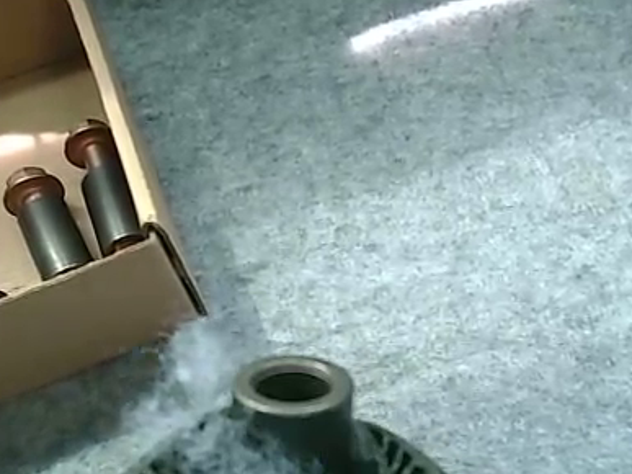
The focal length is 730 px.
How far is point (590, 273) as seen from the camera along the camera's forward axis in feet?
0.766

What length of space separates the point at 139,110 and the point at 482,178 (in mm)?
138

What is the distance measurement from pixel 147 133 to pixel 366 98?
0.086 meters

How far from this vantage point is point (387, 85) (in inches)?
11.51

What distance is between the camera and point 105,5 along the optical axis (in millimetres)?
343

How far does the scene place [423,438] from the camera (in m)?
0.208

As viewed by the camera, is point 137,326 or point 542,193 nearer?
point 137,326

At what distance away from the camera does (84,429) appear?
0.224 metres

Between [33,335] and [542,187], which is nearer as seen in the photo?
[33,335]

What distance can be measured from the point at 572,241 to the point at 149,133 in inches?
6.43

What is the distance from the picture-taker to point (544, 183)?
0.256m

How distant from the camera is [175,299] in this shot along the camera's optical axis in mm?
224

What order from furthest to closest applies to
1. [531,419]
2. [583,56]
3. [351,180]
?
1. [583,56]
2. [351,180]
3. [531,419]

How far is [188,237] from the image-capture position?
0.261 meters

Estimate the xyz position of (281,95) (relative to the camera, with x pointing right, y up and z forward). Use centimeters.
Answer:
(-1.3, 5.5, 29.6)

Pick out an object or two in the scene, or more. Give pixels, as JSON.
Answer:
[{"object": "dark sleeve", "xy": [289, 401]}]

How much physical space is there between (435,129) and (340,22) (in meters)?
0.073

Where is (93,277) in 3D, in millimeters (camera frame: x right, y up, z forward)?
(-60, -11, 201)
